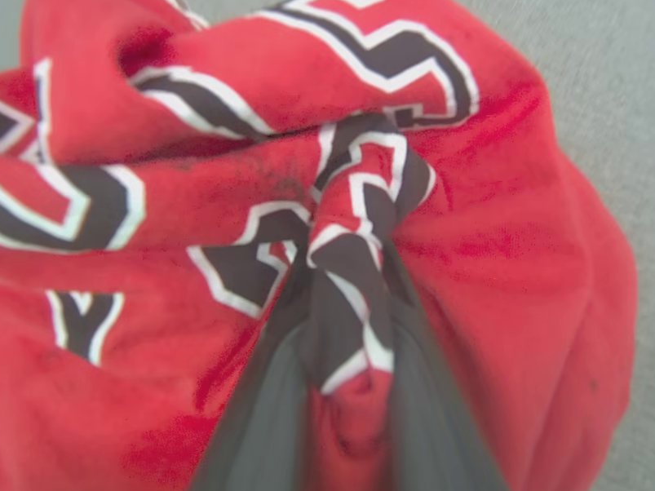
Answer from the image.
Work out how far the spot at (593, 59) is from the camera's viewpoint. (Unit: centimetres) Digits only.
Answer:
15.8
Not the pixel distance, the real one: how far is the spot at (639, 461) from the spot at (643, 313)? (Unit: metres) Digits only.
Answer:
0.045
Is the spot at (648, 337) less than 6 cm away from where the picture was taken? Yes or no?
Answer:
no
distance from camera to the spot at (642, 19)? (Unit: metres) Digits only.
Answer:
0.165
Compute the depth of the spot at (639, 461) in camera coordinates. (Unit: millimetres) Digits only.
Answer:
114
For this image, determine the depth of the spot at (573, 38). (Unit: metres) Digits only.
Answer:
0.163
